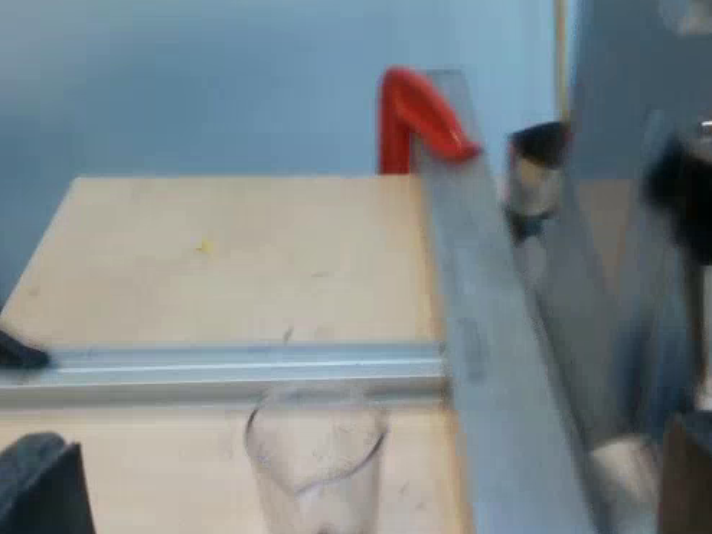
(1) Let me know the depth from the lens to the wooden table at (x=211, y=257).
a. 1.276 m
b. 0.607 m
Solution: b.
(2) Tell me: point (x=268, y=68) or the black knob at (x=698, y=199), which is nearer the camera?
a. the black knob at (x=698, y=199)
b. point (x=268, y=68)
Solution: a.
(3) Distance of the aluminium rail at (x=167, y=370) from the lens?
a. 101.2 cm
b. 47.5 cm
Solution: b.
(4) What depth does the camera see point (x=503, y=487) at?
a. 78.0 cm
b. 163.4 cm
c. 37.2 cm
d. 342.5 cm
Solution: c.
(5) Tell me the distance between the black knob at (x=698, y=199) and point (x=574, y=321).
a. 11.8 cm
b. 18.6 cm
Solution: a.
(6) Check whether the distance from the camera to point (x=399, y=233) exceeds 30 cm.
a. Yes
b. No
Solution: a.
